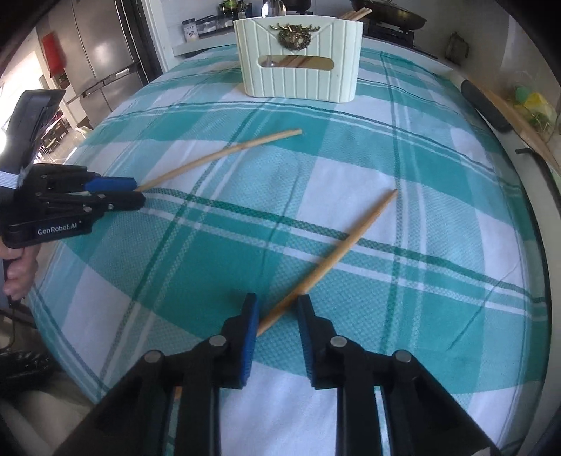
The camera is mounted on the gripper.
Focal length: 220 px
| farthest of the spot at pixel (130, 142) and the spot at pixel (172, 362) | spot at pixel (130, 142) |
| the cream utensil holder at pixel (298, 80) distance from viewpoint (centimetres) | 22.1 |
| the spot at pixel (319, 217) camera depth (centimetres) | 15.5 |
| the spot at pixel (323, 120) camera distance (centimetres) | 21.4 |
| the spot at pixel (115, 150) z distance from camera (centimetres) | 23.7 |
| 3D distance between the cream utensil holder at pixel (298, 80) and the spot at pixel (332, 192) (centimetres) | 18.1 |
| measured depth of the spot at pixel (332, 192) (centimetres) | 16.5 |
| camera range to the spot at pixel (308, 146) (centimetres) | 19.3 |
